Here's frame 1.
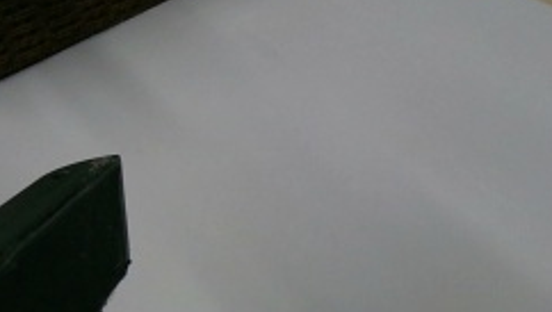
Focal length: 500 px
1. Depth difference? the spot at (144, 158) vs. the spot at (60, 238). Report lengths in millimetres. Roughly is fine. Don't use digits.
Two hundred fifty-seven millimetres.
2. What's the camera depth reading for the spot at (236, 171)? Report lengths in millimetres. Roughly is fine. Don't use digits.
Three hundred fourteen millimetres.
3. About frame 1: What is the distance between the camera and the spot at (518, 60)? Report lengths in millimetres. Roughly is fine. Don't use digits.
Three hundred fifty-two millimetres.
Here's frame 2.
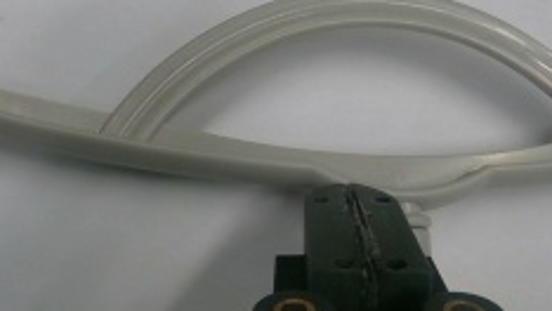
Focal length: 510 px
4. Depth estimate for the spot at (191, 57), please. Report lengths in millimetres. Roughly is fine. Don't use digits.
One hundred twenty-seven millimetres.
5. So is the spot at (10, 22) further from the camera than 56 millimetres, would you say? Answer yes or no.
Yes.
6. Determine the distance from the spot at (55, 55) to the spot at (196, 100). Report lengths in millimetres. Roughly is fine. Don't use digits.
Thirty-six millimetres.
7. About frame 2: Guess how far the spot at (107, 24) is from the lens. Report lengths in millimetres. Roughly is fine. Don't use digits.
One hundred thirty-one millimetres.
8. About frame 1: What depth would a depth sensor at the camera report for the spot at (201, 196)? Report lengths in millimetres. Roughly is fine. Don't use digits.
Three hundred four millimetres.
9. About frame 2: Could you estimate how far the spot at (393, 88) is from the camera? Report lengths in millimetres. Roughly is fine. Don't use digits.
One hundred thirty-four millimetres.
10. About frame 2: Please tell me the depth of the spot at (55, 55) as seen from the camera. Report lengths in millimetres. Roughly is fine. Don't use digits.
One hundred twenty-seven millimetres.
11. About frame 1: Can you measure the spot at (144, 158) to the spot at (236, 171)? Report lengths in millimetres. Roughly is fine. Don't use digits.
Sixty-two millimetres.
